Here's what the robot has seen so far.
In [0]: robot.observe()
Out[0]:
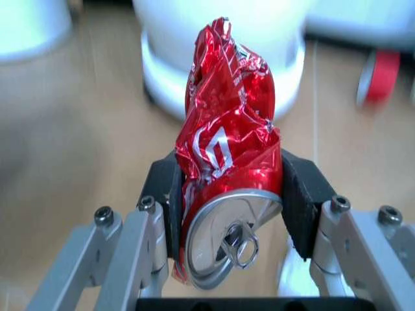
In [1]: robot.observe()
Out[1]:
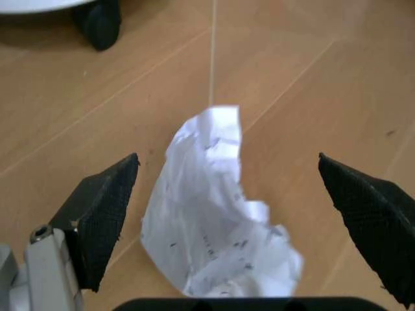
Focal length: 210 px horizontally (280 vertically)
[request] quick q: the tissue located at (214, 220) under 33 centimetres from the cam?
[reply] Yes.
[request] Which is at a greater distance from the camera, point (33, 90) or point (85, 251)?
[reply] Point (33, 90).
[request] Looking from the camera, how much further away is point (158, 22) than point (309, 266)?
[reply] About 14.5 centimetres.
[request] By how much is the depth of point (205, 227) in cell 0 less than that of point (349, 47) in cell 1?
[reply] 24.1 centimetres.
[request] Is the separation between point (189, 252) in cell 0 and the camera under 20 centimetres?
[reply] Yes.
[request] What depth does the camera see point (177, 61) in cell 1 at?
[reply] About 31.8 centimetres.
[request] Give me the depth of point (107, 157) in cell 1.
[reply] About 24.8 centimetres.
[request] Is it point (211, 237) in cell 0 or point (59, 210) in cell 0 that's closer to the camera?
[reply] Point (211, 237) in cell 0.
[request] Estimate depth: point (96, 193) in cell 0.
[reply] About 42.8 centimetres.
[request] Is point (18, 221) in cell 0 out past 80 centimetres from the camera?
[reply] No.
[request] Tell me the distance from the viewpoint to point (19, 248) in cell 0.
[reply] About 35.5 centimetres.
